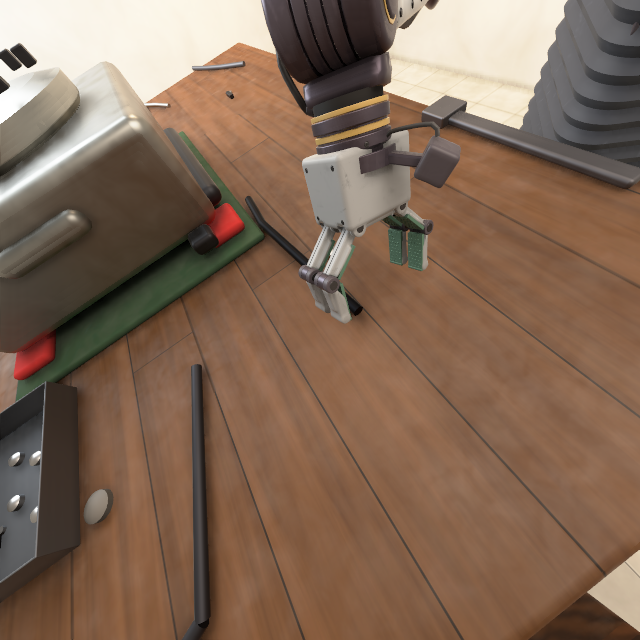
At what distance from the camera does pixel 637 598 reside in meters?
0.677

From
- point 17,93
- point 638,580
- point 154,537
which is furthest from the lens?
point 638,580

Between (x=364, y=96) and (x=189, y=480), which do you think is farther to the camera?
(x=189, y=480)

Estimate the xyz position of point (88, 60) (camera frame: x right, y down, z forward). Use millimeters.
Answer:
(-1670, -1872, 1829)

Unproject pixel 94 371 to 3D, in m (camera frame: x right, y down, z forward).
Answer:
(-0.431, 0.098, 0.484)

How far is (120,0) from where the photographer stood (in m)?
1.729

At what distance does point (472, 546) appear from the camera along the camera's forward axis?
24.0 cm

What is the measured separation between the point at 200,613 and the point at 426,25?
10.649 feet

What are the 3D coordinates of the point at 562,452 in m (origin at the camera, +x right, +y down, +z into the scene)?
(0.241, 0.132, 0.252)

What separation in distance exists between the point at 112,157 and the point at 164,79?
2621 mm

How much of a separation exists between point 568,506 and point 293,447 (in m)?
0.278

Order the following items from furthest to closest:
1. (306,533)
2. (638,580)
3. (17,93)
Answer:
(638,580)
(17,93)
(306,533)

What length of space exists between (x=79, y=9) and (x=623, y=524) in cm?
324.2

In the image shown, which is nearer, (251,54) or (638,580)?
(638,580)

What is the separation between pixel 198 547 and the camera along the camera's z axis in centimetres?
28.9

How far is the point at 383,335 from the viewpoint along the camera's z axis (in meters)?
0.357

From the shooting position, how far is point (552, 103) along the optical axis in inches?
25.71

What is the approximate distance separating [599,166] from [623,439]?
1.226 feet

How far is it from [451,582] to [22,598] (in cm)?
53.6

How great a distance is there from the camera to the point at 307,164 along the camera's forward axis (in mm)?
219

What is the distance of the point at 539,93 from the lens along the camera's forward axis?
2.420ft

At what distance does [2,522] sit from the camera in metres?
0.388

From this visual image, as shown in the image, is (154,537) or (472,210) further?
(472,210)
